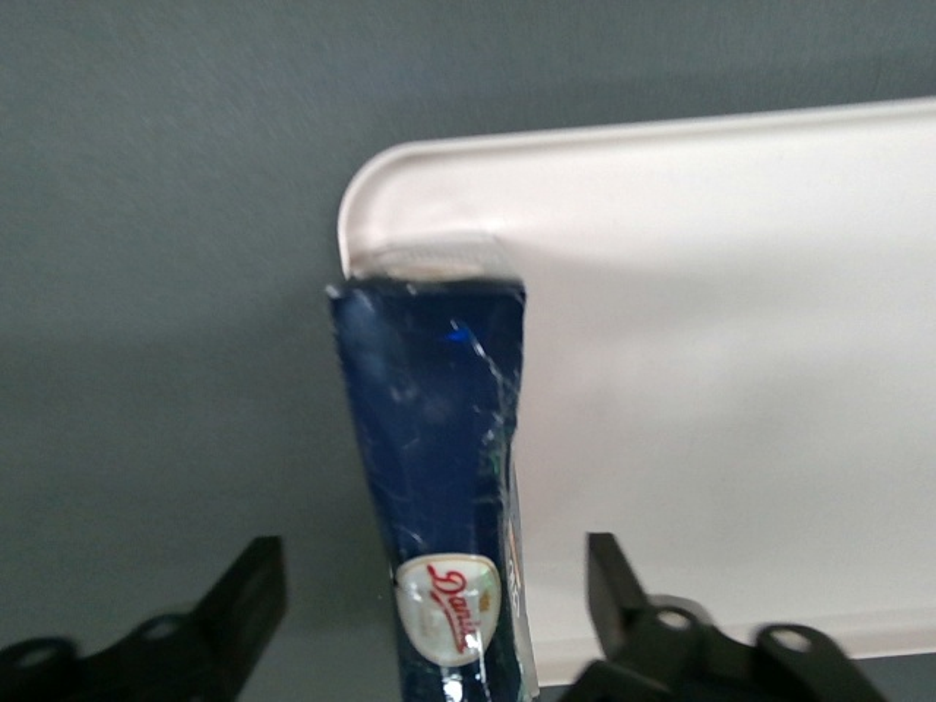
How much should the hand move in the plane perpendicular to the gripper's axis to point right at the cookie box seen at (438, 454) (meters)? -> The move is 0.003 m right and 0.031 m up.
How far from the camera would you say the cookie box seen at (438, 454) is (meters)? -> Estimated at 0.143 m.
